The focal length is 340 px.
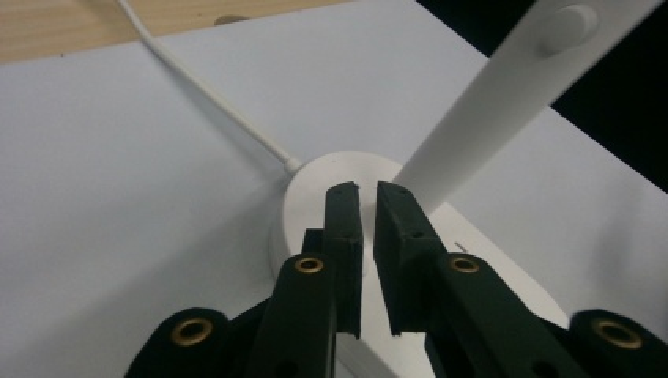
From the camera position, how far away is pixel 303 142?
22.9 cm

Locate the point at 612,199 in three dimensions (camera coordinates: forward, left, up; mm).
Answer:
(329, -269, -10)

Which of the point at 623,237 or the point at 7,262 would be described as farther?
the point at 623,237

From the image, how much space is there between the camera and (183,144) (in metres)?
0.19

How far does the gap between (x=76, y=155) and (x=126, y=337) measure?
0.313 feet

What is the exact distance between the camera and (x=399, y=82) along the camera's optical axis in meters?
0.32

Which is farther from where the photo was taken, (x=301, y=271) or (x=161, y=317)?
(x=161, y=317)

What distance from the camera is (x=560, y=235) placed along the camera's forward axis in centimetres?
26.8

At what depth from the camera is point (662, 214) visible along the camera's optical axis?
1.135ft

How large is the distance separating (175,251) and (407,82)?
9.87 inches

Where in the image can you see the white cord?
[213,98]

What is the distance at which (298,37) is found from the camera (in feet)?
0.98

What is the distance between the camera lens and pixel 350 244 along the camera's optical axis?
2.92 inches

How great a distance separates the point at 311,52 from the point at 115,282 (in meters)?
0.23

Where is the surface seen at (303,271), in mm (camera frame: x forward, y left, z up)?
(67, 6, -16)

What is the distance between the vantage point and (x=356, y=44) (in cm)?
32.6

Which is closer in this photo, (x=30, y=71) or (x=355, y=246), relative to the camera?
(x=355, y=246)

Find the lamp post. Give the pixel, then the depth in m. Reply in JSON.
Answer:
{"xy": [506, 103], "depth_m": 0.098}

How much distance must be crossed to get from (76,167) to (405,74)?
27.1cm
